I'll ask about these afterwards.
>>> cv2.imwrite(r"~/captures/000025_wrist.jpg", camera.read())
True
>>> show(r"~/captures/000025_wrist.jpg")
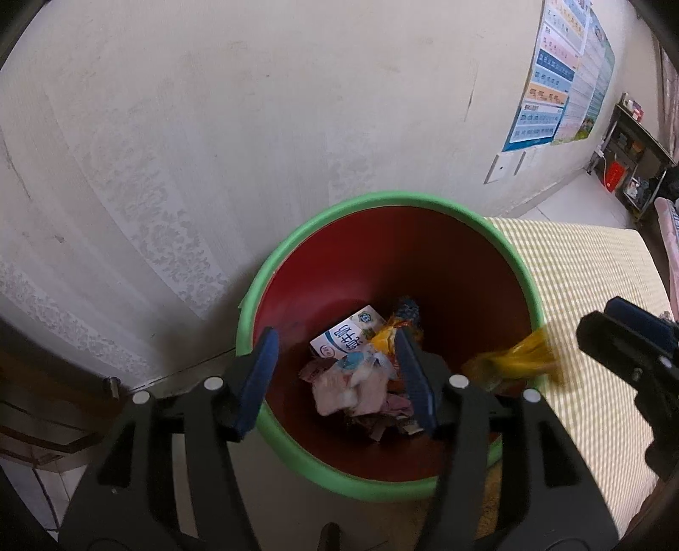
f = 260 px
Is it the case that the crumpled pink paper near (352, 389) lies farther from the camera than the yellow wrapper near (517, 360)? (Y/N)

Y

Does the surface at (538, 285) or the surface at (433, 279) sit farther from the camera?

The surface at (433, 279)

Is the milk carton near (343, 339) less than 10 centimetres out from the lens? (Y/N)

N

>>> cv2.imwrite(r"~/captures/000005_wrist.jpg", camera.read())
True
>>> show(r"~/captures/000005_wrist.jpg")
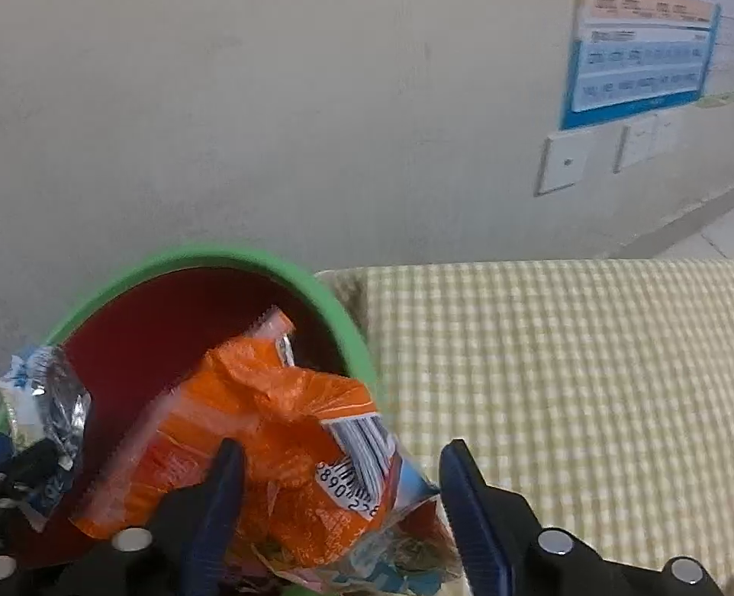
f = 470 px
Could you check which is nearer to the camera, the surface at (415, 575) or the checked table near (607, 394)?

The surface at (415, 575)

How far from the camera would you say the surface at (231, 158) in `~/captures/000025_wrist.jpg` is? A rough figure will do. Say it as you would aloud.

Twenty-four centimetres

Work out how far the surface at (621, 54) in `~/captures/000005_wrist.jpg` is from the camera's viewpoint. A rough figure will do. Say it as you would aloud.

Forty-nine centimetres

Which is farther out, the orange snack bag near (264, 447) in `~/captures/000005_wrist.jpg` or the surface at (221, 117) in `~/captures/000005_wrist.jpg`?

The surface at (221, 117) in `~/captures/000005_wrist.jpg`

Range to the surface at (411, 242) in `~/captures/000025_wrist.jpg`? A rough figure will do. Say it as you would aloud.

Twenty-seven centimetres

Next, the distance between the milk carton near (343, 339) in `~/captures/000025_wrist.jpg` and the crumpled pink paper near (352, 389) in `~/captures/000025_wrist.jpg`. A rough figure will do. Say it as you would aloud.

Ten centimetres

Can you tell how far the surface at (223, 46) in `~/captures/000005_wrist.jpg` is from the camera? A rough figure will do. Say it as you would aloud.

Thirty centimetres

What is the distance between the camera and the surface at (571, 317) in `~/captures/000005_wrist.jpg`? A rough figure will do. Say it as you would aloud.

Twenty-seven centimetres

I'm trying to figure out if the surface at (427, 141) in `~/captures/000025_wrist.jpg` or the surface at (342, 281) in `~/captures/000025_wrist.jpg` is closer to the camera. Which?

The surface at (342, 281) in `~/captures/000025_wrist.jpg`

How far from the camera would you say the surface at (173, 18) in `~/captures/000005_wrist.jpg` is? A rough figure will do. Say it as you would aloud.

Twenty-seven centimetres

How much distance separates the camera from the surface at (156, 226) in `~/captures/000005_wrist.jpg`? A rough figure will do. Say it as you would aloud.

Thirty-eight centimetres

